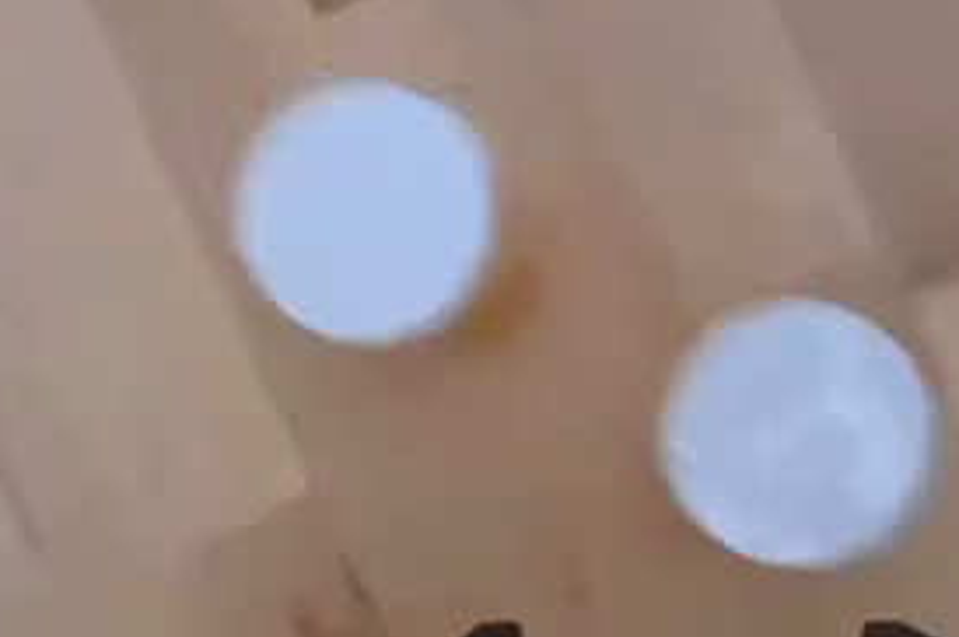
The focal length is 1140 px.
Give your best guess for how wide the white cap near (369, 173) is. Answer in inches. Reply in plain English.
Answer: The white cap near (369, 173) has a width of 1.8 inches.
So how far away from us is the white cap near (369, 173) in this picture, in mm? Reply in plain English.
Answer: The estimated depth of the white cap near (369, 173) from the camera is 191 millimetres.
